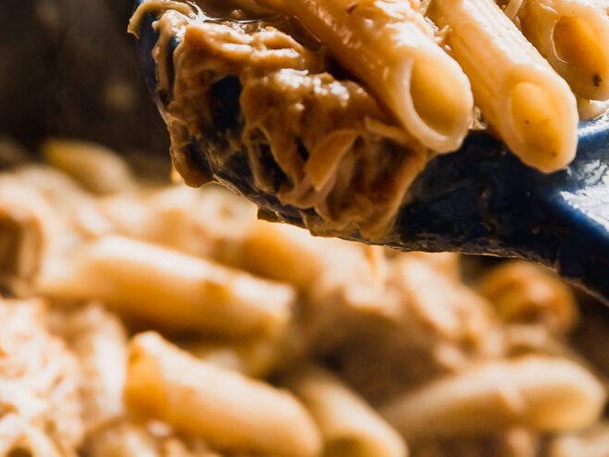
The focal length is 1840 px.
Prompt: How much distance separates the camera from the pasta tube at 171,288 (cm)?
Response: It's about 34.9 centimetres away.

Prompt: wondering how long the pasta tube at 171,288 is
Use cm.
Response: It's about 4.6 centimetres long.

